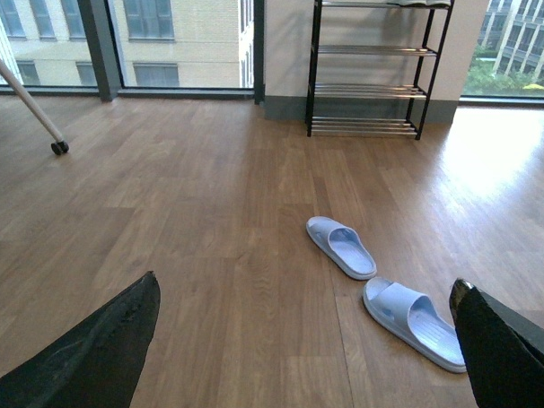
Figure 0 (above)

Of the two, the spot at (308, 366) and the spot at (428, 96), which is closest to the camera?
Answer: spot at (308, 366)
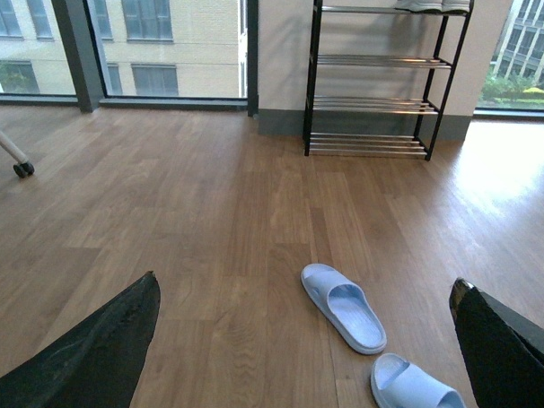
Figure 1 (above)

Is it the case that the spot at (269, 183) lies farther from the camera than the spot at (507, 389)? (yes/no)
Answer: yes
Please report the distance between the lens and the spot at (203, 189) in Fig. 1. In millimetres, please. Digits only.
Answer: 1145
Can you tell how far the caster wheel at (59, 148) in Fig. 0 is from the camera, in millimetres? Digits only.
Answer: 1330
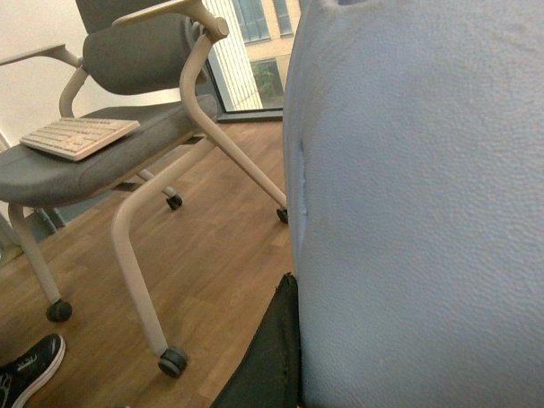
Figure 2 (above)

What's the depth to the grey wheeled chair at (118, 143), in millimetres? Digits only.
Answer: 673
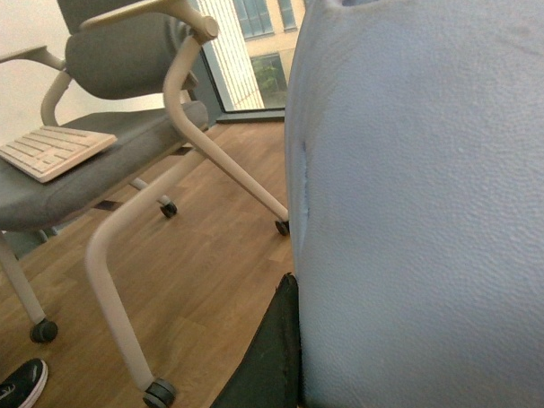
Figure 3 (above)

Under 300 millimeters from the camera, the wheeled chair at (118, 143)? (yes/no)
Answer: no
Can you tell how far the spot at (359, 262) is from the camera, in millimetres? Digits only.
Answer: 65
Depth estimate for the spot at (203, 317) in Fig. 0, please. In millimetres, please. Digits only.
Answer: 702
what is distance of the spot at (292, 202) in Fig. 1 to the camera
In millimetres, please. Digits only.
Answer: 1089
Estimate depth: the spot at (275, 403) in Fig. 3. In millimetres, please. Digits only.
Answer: 58
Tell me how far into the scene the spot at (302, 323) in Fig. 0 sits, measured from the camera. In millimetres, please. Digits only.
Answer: 699
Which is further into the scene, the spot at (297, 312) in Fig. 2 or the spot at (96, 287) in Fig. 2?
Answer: spot at (96, 287) in Fig. 2
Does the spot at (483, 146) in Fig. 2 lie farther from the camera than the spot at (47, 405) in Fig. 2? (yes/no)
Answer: no
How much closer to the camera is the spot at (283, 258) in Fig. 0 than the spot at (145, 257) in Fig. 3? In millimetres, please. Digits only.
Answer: 253
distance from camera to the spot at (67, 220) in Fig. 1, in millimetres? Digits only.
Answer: 992
